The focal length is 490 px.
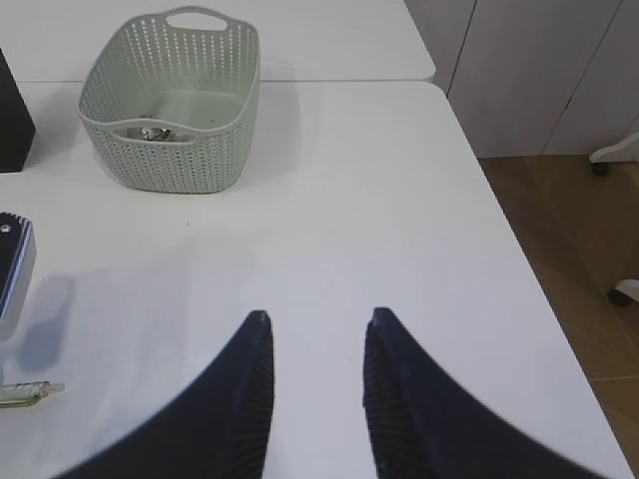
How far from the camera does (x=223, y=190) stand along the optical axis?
1.644 feet

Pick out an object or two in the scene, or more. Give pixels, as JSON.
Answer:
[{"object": "black mesh pen holder", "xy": [12, 114]}]

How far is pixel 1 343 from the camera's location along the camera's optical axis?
0.378 m

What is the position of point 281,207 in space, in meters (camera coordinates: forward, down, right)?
(0.494, -0.013, -0.041)

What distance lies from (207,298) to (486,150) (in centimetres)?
141.8

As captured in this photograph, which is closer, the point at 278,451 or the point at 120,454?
the point at 120,454

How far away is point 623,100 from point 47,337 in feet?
5.537

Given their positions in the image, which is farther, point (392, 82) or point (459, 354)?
point (392, 82)

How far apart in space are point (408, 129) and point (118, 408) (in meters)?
0.425

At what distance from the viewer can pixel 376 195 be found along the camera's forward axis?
0.513 m

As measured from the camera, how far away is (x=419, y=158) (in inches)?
22.00

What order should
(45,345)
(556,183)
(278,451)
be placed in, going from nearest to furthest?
1. (278,451)
2. (45,345)
3. (556,183)

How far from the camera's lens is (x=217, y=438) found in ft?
0.225

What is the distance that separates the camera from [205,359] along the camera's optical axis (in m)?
0.380

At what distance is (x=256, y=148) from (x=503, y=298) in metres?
0.303

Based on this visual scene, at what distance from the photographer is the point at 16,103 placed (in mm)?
503

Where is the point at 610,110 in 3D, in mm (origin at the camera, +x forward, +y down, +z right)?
(1560, -347, 912)

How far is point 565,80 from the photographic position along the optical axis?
1.448 metres
